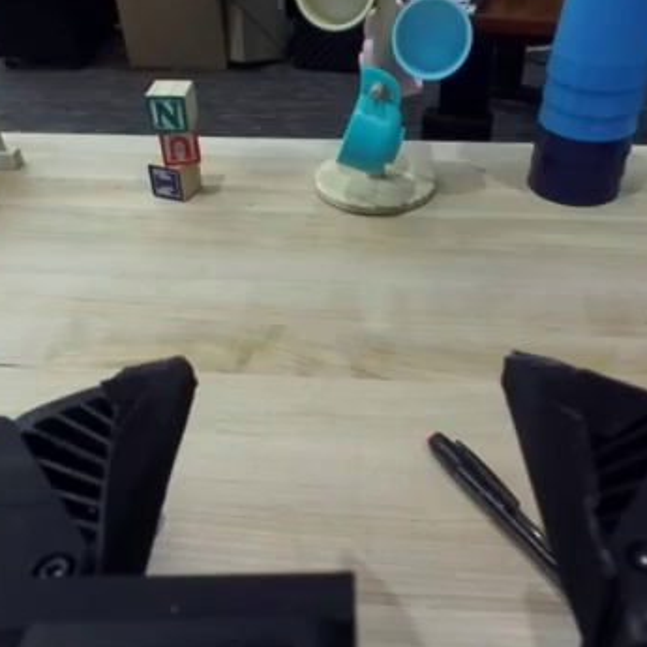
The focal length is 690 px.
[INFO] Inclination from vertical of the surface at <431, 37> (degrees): 4
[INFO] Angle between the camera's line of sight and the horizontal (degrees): 40
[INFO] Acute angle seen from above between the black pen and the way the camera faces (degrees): 30
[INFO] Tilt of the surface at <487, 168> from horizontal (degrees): 0
